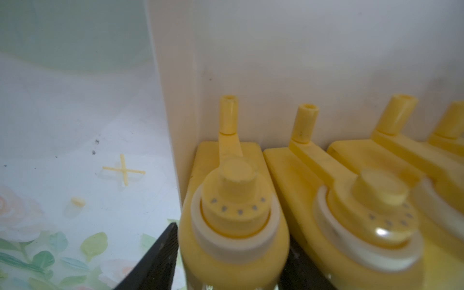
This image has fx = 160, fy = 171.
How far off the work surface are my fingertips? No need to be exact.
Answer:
About 5 centimeters.
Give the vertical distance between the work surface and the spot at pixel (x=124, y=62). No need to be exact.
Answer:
About 0 centimeters.
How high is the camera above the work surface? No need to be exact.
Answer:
About 11 centimeters.
